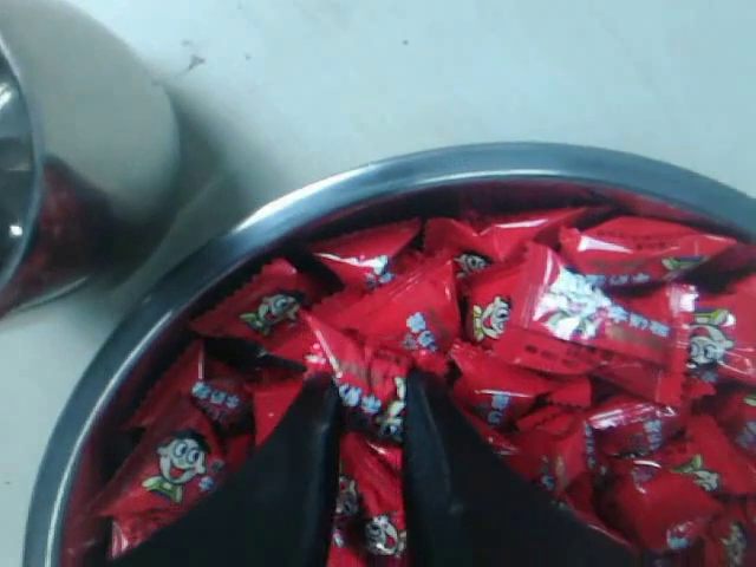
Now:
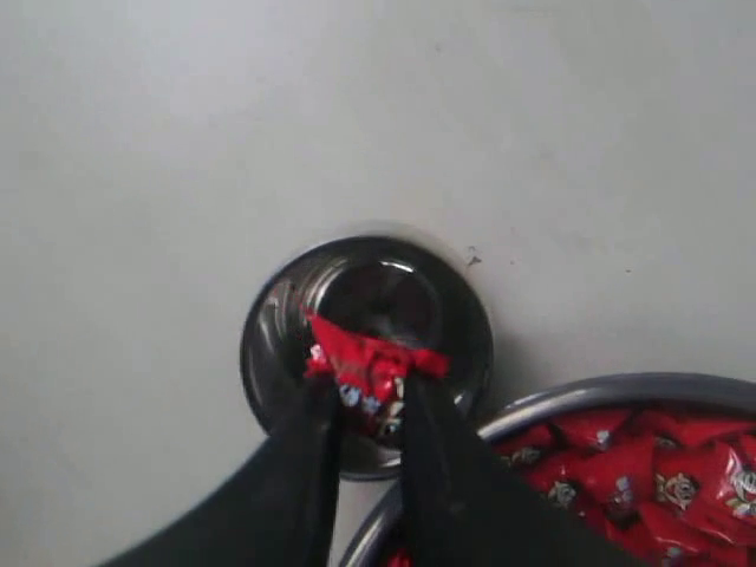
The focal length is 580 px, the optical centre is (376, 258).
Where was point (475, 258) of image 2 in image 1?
[195, 57]
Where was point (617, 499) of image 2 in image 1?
[411, 345]
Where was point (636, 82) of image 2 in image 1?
out of view
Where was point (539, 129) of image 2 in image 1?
out of view
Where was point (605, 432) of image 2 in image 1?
[382, 259]
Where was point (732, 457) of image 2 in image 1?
[552, 260]
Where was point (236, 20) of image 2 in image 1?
out of view
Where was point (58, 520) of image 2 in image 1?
out of view
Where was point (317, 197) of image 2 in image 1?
out of view
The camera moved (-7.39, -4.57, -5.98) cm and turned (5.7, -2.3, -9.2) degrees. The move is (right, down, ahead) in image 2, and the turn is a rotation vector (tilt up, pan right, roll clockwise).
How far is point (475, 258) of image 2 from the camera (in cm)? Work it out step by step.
In image 1: (195, 57)
Lens distortion: small
Corrected for the turn = (195, 57) rotated by (-5.7, 2.3, 9.2) degrees = (254, 98)
Disparity in x = 254 − 475 = -221 px
Pixels from centre = 254 − 376 = -122 px
Depth = (focal length × move right − pixels from centre × move ahead) / disparity = (580 × (-7.39) − (-122) × (-5.98)) / (-221) = (-4286.2 − 729.56) / (-221) = -5015.76 / (-221) = 22.7 cm
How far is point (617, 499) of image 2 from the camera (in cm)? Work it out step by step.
In image 1: (411, 345)
Lens distortion: small
Corrected for the turn = (411, 345) rotated by (-5.7, 2.3, 9.2) degrees = (416, 412)
Disparity in x = 416 − 617 = -201 px
Pixels from centre = 416 − 376 = 40 px
Depth = (focal length × move right − pixels from centre × move ahead) / disparity = (580 × (-7.39) − 40 × (-5.98)) / (-201) = (-4286.2 − (-239.2)) / (-201) = -4047 / (-201) = 20.1 cm
